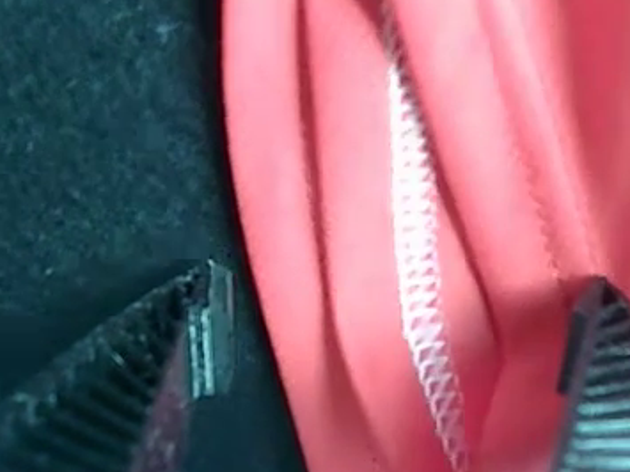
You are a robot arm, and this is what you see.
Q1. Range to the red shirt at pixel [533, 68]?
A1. 0.11 metres

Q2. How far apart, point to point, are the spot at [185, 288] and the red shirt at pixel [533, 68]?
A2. 0.06 metres

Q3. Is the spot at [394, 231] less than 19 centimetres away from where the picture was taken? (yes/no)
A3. Yes

